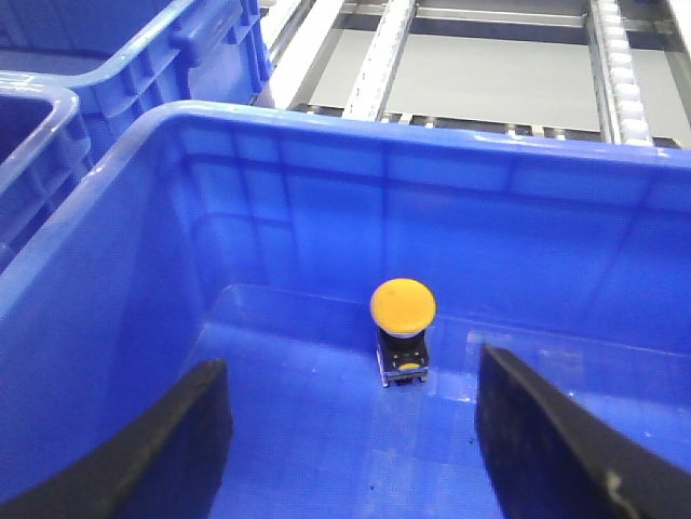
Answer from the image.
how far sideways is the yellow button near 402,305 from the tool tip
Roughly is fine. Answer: Measured left/right from the fingertips, the yellow button near 402,305 sits 3 centimetres to the right.
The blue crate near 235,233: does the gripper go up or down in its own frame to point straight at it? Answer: In the gripper frame, pointing straight at the blue crate near 235,233 requires the gripper to move down.
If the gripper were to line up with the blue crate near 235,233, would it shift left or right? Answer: The blue crate near 235,233 lies to the gripper's left.
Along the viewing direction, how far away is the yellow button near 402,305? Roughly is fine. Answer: In camera coordinates, the yellow button near 402,305 has a depth of 30 centimetres.
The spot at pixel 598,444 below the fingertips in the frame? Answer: Yes.
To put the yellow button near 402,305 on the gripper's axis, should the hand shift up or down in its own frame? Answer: In the gripper's frame, the vertical direction toward the yellow button near 402,305 is down.
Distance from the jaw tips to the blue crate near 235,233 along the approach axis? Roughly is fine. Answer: Counting only the direction the gripper points, the blue crate near 235,233 is ahead of the jaw tips by 25 centimetres.
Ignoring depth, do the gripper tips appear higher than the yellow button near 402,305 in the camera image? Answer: No.
